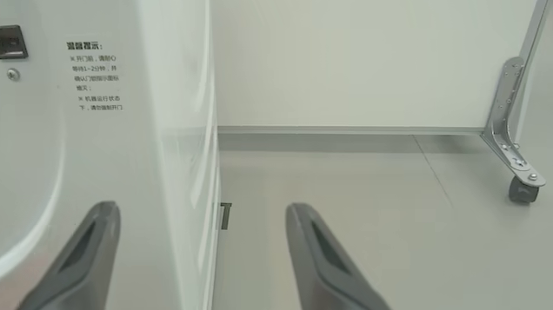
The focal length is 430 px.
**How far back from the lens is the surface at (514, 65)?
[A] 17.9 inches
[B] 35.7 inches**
[B]

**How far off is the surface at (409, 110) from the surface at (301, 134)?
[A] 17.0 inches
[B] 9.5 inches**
[B]

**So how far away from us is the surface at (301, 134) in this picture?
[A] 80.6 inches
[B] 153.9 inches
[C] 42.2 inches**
[C]

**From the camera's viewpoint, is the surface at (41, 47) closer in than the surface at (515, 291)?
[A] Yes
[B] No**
[A]

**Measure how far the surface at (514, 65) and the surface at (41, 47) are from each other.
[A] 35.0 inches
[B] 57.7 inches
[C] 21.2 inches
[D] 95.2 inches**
[A]

